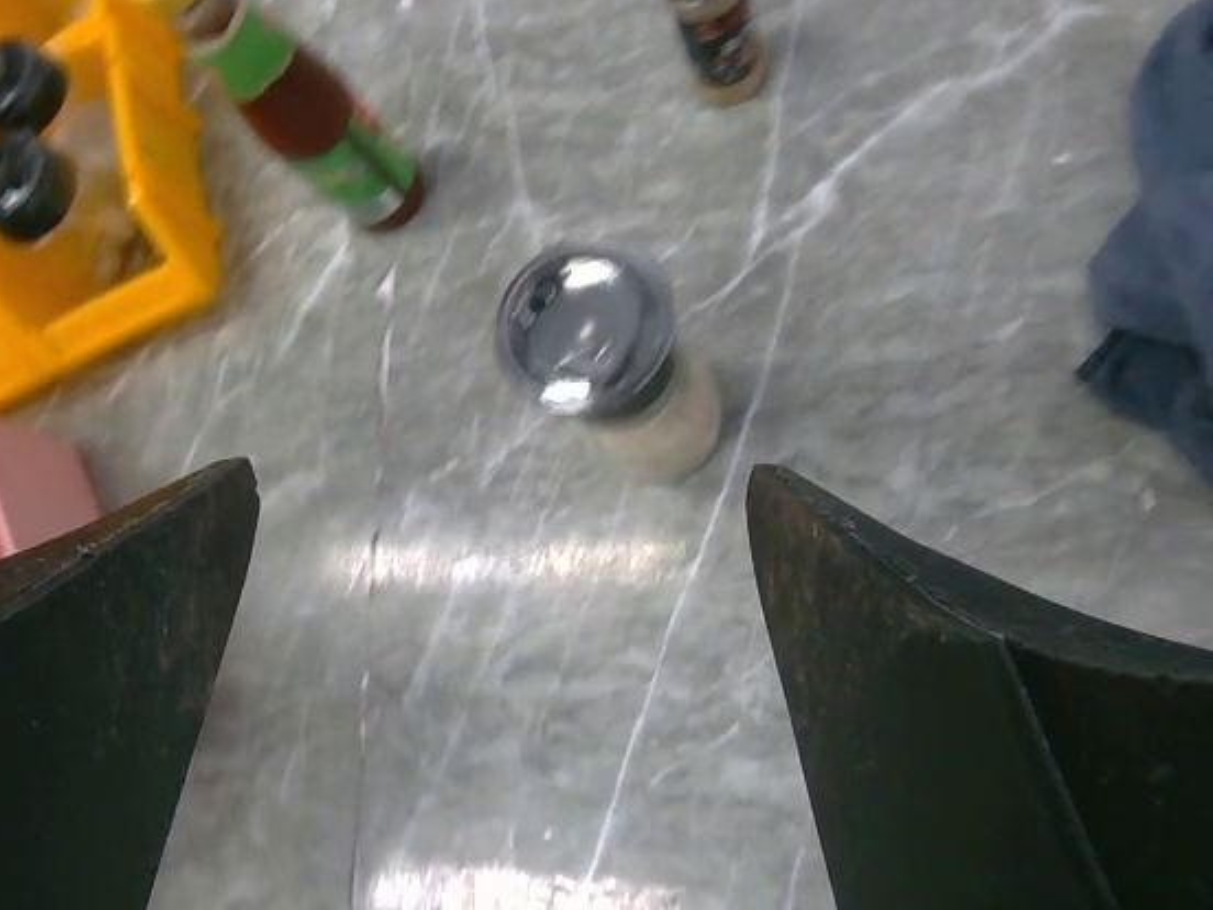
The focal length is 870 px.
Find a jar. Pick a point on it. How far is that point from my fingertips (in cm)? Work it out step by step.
Where the fingertips would meet: at (495, 485), depth ≈ 14.9 cm
Jar: at (585, 326), depth ≈ 28.9 cm
Forward = object depth − fingertip depth = 28.9 − 14.9 = 14.0 cm
Right of the fingertips ≈ 2.5 cm
Down from the fingertips ≈ -3.6 cm
Distance = √(forward² + right² + down²) = √(14.0² + 2.5² + (-3.6)²) = 14.7 cm
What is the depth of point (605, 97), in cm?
47.2
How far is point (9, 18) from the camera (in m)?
0.608
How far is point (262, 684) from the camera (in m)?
0.436
